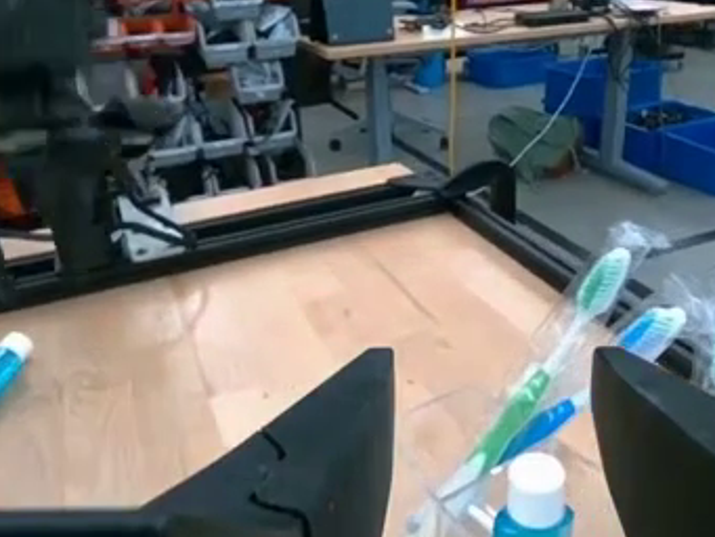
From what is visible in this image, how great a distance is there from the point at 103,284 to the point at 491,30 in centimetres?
203.4

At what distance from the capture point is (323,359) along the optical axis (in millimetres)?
518

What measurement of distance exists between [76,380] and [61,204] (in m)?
0.195

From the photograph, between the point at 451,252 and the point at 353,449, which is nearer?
the point at 353,449

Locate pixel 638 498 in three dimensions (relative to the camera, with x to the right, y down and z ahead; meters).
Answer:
(0.037, 0.030, 0.085)

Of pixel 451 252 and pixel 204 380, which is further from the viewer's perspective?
pixel 451 252

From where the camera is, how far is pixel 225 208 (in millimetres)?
769

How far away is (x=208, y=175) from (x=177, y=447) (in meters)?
1.904

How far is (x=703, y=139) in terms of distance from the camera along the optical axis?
297.1cm

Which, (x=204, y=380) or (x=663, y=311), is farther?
(x=204, y=380)

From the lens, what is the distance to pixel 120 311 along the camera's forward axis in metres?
0.610

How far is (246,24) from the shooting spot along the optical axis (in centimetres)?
209.5

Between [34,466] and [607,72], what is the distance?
291.8cm

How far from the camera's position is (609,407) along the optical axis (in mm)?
94

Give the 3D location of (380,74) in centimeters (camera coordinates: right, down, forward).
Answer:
(9.4, -74.6, 259.8)

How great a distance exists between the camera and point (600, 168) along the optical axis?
3.031 m

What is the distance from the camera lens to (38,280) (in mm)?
634

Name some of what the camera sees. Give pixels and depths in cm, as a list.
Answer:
- white cap (535, 489): 26.2 cm
